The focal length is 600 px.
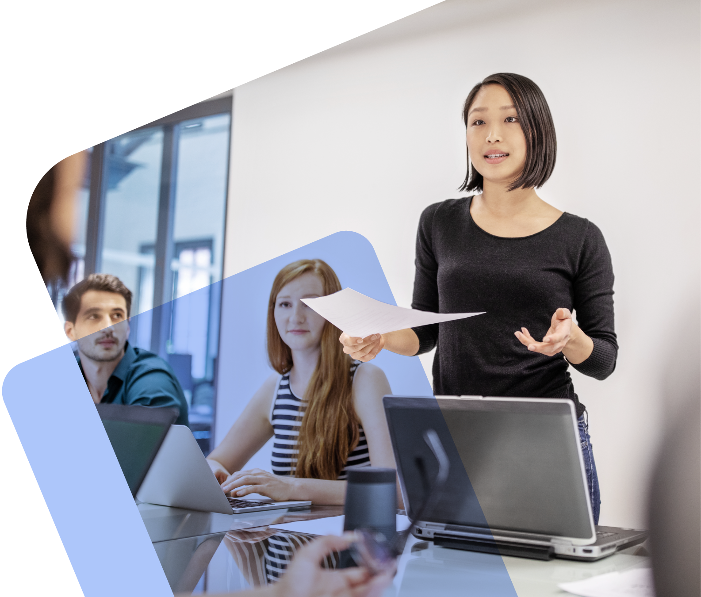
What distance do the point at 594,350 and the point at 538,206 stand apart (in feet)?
1.49

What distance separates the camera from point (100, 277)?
286cm

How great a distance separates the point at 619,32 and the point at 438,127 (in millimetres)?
574

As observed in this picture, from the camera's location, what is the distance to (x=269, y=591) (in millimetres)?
640

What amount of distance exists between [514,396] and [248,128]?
1.58m

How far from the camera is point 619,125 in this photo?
163cm

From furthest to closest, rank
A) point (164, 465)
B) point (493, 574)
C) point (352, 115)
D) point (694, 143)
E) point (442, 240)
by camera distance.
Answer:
point (352, 115)
point (442, 240)
point (694, 143)
point (164, 465)
point (493, 574)

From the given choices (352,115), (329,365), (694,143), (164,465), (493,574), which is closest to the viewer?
(493,574)

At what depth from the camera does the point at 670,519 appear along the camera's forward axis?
1.48m

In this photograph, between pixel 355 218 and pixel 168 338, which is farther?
pixel 355 218

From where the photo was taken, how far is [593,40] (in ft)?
5.51

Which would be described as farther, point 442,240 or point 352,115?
point 352,115

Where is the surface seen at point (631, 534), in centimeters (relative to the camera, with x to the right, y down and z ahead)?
(43, 36, 93)

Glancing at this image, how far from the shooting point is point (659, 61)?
5.18 ft

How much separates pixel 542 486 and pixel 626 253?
0.99 metres

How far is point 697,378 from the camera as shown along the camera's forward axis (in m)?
1.47

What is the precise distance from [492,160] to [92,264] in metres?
2.00

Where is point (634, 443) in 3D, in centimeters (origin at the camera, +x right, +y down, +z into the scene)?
(73, 37, 155)

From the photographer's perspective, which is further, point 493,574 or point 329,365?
point 329,365

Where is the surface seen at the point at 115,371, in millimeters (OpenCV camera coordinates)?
(-441, 137, 1135)

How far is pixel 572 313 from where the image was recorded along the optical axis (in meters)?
1.66

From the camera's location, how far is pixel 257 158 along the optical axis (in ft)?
8.13

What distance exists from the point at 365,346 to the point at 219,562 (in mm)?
428
